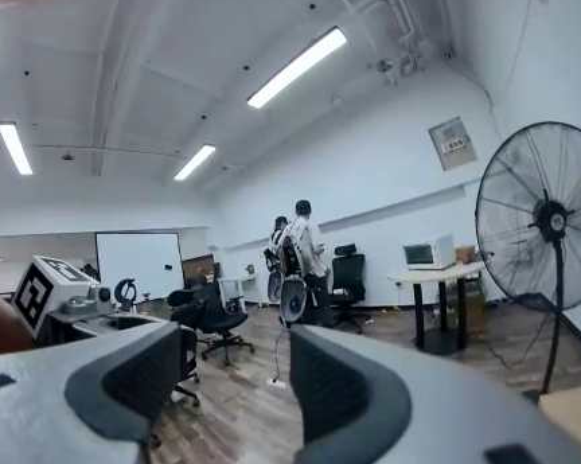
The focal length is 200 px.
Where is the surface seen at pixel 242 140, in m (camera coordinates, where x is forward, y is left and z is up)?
(3.668, 0.867, 1.797)

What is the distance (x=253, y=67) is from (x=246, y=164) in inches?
84.68

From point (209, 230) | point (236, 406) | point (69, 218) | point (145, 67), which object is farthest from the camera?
point (209, 230)

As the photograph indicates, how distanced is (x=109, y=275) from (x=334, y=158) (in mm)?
3544

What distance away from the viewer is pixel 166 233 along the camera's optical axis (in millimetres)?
2507

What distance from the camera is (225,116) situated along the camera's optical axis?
292.5cm

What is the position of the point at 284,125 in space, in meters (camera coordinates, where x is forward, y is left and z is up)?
(3.374, 0.040, 1.868)

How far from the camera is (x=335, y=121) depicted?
318.2cm

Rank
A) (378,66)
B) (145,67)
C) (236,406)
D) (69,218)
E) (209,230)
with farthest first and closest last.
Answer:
(209,230), (69,218), (378,66), (145,67), (236,406)

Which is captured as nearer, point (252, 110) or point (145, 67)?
point (145, 67)

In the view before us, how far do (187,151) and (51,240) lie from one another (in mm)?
3604

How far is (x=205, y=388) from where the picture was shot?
5.043 feet

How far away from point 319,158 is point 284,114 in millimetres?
942

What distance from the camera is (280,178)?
3.900 metres

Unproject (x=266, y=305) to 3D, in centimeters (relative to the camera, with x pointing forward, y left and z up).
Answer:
(444.2, 48.5, -167.8)

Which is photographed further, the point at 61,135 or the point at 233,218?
the point at 233,218

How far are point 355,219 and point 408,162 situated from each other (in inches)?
44.76

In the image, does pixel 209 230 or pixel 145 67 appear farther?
pixel 209 230

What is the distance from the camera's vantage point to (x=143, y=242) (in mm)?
2086

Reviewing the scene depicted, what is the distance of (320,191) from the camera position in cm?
348.0

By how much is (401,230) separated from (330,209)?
1133mm

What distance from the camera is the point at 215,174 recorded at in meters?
4.334

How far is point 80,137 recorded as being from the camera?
2.098 metres
